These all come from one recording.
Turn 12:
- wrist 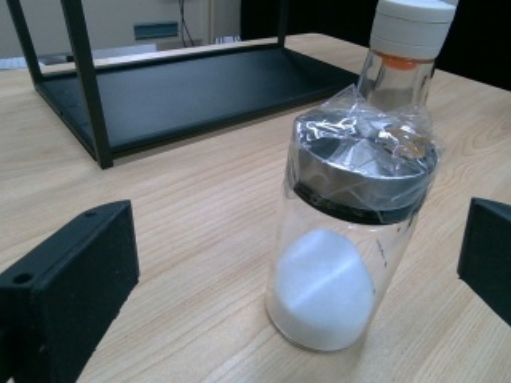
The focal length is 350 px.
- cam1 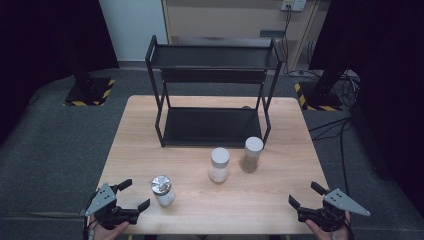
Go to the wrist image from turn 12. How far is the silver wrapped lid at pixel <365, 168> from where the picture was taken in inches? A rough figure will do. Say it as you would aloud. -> Five inches
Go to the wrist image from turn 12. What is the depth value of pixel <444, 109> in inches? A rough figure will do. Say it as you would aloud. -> Twenty inches
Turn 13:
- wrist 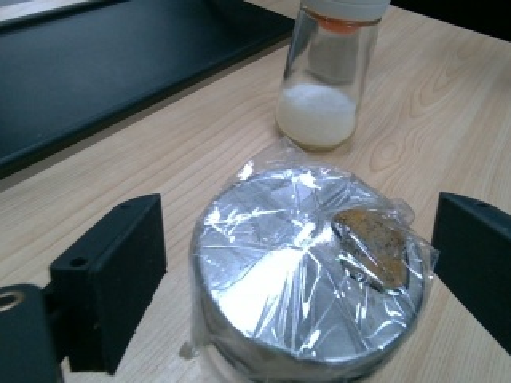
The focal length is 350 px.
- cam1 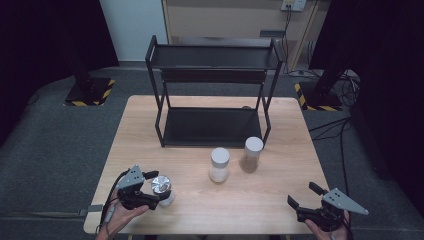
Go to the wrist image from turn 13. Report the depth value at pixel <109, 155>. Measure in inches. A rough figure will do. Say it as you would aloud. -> Eleven inches
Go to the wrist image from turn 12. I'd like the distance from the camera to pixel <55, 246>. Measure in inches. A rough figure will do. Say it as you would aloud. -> Three inches
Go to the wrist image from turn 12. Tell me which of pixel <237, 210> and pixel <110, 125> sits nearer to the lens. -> Pixel <237, 210>
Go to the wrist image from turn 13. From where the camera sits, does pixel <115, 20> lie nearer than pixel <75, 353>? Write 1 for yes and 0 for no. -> 0
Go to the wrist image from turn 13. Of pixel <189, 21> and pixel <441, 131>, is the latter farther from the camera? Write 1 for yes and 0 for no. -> 0
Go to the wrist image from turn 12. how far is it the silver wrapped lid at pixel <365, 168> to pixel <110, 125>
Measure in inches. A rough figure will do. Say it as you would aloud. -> Eleven inches
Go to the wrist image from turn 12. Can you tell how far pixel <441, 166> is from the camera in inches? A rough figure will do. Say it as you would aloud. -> Fifteen inches
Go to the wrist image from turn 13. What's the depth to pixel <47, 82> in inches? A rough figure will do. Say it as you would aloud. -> Twelve inches
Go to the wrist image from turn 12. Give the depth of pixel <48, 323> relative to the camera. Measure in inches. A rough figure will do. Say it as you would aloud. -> Two inches
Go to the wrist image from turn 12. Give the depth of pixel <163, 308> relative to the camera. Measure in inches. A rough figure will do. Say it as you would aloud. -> Eight inches
